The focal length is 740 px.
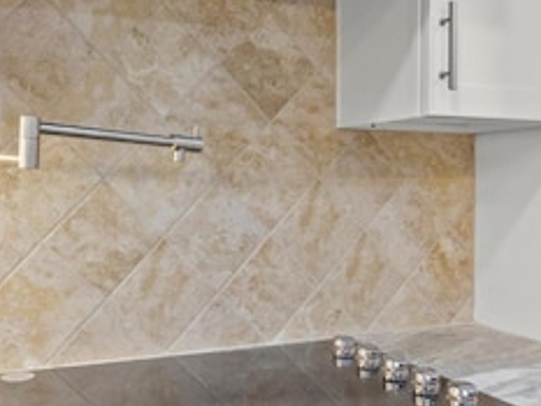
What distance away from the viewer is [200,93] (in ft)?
5.01

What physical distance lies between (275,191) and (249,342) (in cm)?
33

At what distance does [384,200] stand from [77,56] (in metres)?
0.76

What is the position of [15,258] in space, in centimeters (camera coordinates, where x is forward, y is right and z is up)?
(137, -48, -10)

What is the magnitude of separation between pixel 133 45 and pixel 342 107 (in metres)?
0.48

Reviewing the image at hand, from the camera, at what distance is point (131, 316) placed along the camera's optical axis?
4.82ft

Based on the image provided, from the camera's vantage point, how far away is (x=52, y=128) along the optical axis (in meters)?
1.23

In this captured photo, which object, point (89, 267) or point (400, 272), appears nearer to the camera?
point (89, 267)

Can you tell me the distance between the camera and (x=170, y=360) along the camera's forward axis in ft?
4.84

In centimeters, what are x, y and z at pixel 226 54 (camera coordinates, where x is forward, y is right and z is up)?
(155, -10, 31)

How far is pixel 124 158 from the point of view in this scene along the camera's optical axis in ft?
4.80

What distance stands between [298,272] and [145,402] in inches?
20.9

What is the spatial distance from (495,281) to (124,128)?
0.95 metres

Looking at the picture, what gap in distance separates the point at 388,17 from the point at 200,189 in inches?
20.1

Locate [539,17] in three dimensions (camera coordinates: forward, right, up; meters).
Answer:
(1.49, 0.53, 0.37)

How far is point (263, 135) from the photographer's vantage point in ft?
5.22

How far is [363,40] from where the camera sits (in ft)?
5.15

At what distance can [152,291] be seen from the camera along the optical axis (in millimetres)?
1488

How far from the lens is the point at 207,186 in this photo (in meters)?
1.54
